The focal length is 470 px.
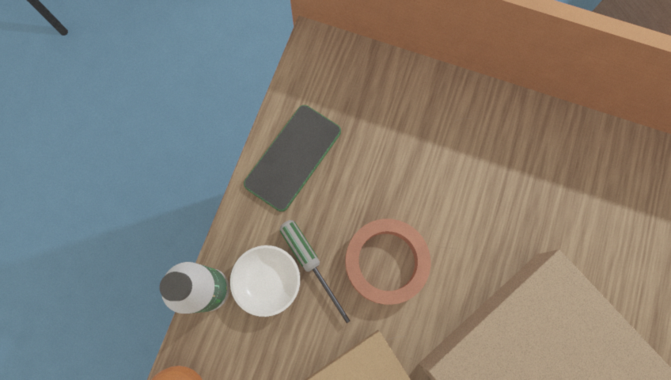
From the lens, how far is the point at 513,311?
549 millimetres

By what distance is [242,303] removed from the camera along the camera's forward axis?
59.1 cm

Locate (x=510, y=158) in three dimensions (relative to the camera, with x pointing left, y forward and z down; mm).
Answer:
(-246, 661, -44)

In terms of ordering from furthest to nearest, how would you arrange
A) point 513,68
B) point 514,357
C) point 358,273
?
point 513,68, point 358,273, point 514,357

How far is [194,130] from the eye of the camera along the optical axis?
157.6cm

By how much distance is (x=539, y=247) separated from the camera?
2.075 ft

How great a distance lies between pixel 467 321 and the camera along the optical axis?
23.39 inches

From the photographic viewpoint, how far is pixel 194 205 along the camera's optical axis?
151.7 cm

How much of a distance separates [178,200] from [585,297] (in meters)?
1.26

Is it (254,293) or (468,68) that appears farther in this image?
(468,68)

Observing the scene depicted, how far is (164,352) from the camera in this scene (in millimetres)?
596

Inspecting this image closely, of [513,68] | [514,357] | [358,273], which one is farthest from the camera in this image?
[513,68]

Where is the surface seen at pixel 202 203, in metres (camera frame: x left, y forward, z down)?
(0.431, 1.519, 0.045)

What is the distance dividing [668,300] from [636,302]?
1.67 inches

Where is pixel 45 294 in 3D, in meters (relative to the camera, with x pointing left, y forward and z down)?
(0.892, 1.447, 0.323)

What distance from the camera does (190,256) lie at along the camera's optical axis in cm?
148.0

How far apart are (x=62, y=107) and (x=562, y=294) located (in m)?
1.63

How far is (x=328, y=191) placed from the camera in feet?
2.12

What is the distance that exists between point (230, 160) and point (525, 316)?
1.18 metres

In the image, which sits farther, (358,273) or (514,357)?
(358,273)

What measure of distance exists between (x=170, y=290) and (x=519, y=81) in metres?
0.54

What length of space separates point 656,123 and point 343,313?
0.51m
